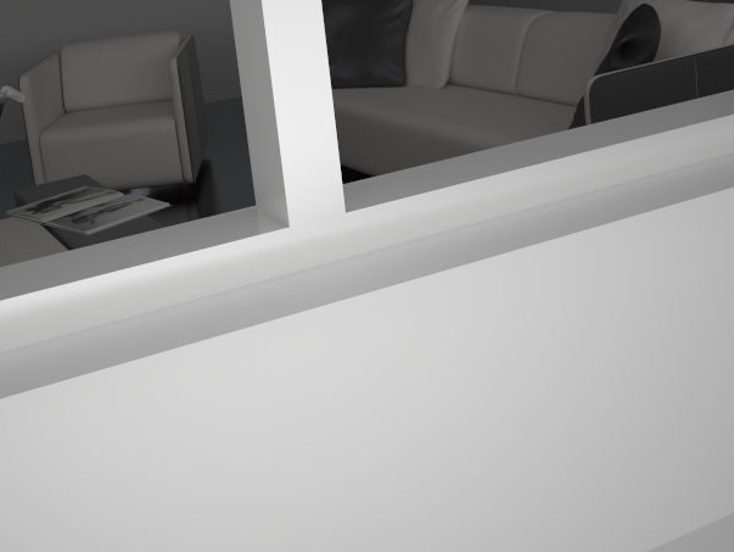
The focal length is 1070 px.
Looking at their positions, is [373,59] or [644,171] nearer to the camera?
[644,171]

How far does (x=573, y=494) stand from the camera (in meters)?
2.15

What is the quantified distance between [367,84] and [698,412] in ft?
10.3

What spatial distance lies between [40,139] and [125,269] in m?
3.89

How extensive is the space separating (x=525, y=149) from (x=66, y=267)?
0.69 meters

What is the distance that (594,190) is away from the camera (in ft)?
5.18

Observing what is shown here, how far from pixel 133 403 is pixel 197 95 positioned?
3977mm

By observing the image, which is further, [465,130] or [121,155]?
[121,155]

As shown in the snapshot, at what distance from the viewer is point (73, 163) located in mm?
4943

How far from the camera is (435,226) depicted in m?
1.47

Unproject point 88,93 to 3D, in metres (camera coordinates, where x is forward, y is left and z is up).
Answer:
(5.40, 1.44, 0.93)

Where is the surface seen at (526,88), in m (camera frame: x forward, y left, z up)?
(4.56, -0.68, 0.79)

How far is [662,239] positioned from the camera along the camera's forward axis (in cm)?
210

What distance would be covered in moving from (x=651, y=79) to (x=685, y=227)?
152cm

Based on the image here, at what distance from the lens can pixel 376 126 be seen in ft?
15.1

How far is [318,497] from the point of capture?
188cm

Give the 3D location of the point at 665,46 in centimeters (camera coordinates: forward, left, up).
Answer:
(377, -105, 80)

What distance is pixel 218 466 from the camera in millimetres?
1773

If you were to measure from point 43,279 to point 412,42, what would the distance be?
13.3 feet

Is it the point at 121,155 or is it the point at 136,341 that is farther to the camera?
the point at 121,155

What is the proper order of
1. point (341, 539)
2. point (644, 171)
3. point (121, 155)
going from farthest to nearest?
point (121, 155)
point (341, 539)
point (644, 171)

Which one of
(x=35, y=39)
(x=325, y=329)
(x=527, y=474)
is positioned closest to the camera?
(x=325, y=329)

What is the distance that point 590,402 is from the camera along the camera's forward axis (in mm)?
2116
